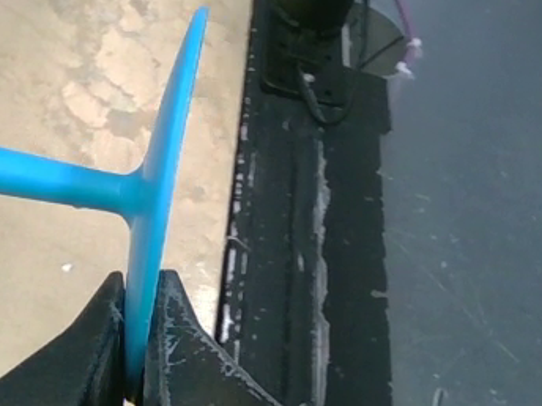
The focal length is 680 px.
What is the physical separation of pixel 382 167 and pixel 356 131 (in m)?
0.036

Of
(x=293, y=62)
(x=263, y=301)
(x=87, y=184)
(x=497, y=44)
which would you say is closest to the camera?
(x=87, y=184)

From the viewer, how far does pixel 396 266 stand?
1.607ft

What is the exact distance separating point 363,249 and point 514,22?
0.370m

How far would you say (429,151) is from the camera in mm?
566

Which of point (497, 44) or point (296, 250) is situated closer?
point (296, 250)

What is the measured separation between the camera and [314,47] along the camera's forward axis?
57.4 centimetres

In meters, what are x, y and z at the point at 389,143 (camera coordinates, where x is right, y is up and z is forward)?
(0.092, 0.048, 0.556)

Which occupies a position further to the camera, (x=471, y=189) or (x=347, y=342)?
(x=471, y=189)

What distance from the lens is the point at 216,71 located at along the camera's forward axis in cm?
53.9

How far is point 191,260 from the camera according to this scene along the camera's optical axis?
0.440 metres

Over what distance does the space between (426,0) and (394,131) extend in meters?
0.194

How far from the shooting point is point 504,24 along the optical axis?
0.713m

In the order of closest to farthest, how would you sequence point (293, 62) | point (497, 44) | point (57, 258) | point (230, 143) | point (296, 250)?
1. point (57, 258)
2. point (296, 250)
3. point (230, 143)
4. point (293, 62)
5. point (497, 44)

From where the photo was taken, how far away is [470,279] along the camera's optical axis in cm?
50.9

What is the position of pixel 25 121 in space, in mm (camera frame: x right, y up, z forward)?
(-169, 56, 447)

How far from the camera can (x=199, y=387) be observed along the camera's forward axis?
0.086m

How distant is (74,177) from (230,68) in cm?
43.6

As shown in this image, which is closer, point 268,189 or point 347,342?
point 347,342

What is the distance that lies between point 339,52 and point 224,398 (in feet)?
1.738

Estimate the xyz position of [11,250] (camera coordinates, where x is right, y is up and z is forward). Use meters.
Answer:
(-0.157, -0.029, 0.395)

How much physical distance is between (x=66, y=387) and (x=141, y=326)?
0.088 ft

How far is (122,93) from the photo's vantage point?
19.35 inches
